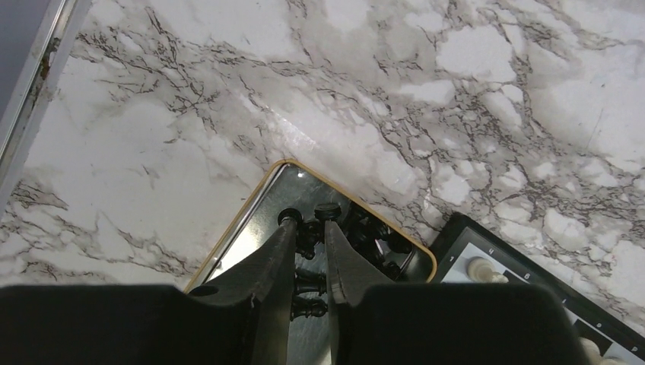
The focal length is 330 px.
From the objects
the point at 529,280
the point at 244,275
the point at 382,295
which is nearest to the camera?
the point at 382,295

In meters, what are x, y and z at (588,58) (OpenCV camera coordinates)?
(0.189, -0.092, 0.235)

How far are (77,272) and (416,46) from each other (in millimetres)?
296

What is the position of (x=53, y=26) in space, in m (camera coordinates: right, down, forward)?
(-0.199, -0.116, 0.238)

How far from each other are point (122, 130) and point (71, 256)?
3.96 inches

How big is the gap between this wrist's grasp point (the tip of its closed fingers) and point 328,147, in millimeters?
99

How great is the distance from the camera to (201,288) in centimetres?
7.3

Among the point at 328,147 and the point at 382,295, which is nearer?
the point at 382,295

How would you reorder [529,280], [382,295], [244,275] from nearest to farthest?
[382,295] < [244,275] < [529,280]

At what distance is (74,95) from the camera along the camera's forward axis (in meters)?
0.232

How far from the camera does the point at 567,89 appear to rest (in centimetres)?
23.6

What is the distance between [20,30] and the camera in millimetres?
241

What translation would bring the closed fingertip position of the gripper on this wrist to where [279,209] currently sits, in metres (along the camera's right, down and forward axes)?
(-0.026, -0.002, 0.087)

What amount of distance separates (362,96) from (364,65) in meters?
0.022

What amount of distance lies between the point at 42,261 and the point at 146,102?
0.141 metres

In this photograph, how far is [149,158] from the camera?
23.6 cm

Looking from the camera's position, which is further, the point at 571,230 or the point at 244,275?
the point at 571,230

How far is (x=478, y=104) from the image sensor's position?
0.774 feet

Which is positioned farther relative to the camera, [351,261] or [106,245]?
[106,245]

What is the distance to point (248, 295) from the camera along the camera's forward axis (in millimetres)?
68

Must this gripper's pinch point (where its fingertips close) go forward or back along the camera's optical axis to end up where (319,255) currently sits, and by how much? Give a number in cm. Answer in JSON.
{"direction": "forward", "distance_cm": 9.0}

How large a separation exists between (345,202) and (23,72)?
25.9cm

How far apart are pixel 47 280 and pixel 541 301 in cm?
31.3

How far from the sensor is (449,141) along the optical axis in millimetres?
237

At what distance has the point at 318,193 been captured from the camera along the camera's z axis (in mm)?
236

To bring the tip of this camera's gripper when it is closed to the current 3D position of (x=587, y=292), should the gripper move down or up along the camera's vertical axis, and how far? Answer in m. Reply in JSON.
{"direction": "down", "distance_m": 0.061}

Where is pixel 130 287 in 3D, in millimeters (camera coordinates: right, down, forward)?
(-20, 11, 34)
